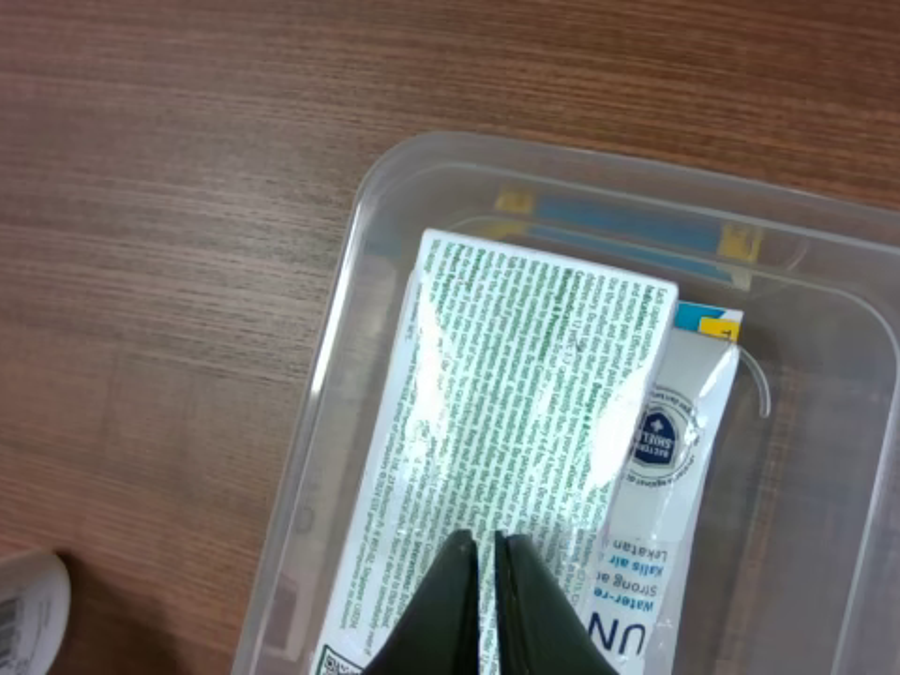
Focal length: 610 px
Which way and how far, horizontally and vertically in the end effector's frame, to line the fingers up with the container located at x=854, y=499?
right by 11.7 centimetres; down by 6.2 centimetres

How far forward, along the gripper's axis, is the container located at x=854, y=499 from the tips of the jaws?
around 8.9 centimetres

